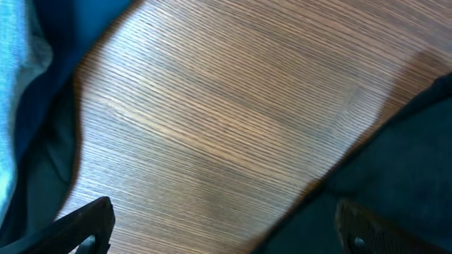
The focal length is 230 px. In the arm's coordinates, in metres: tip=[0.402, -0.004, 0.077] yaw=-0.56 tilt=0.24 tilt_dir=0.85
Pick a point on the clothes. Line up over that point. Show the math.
Clothes: at (409, 162)
Where the gripper would land: (221, 146)
Offset right in the image ≈ 0.159 m
Offset up in the image ≈ -0.016 m
Image right, in the arm's axes = (cos(yaw), sin(yaw)) = (cos(-0.56), sin(-0.56)) = (0.847, -0.531)
Image up, in the arm's axes = (-sin(yaw), cos(yaw)) = (0.531, 0.847)
Move = offset right × image right + offset up × image up = 0.159 × (0.847, -0.531) + (-0.016) × (0.531, 0.847) = (0.126, -0.098) m
New position = tip + move = (0.402, -0.004) + (0.126, -0.098) = (0.528, -0.102) m
Distance to move = √(0.126² + (-0.098)²) = 0.160 m
Lined up already (within 0.02 m)? 0.160 ≥ 0.02, so no
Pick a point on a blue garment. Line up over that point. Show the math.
Blue garment: at (42, 92)
Where the gripper would land: (221, 146)
Offset right in the image ≈ -0.116 m
Offset up in the image ≈ 0.043 m
Image right, in the arm's axes = (cos(yaw), sin(yaw)) = (cos(-0.56), sin(-0.56)) = (0.847, -0.531)
Image up, in the arm's axes = (-sin(yaw), cos(yaw)) = (0.531, 0.847)
Move = offset right × image right + offset up × image up = -0.116 × (0.847, -0.531) + 0.043 × (0.531, 0.847) = (-0.075, 0.098) m
New position = tip + move = (0.402, -0.004) + (-0.075, 0.098) = (0.327, 0.094) m
Distance to move = √((-0.075)² + 0.098²) = 0.123 m
Lined up already (within 0.02 m)? 0.123 ≥ 0.02, so no
